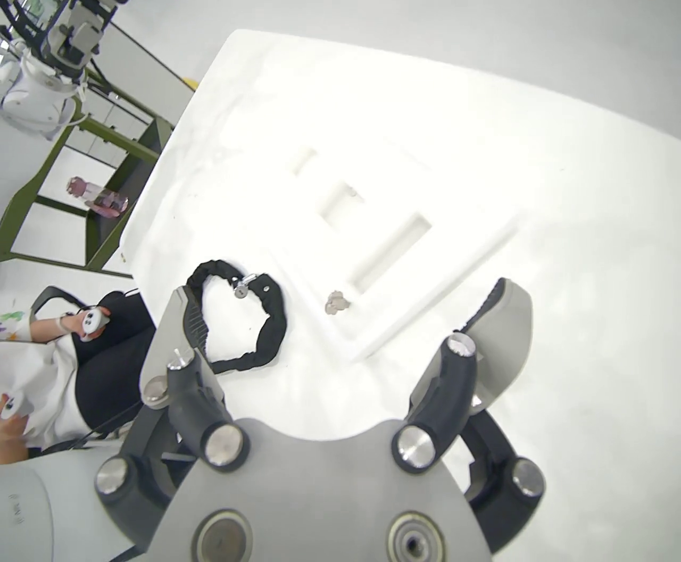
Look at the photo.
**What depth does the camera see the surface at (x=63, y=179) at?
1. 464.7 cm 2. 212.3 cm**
2

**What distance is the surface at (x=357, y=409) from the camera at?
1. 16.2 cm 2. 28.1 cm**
2

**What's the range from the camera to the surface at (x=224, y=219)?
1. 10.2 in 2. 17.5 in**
2

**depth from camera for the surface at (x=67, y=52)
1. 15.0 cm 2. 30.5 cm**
2

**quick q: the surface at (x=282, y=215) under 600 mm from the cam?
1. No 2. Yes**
2

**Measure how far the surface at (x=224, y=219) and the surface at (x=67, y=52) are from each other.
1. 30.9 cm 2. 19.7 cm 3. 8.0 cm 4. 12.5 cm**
1

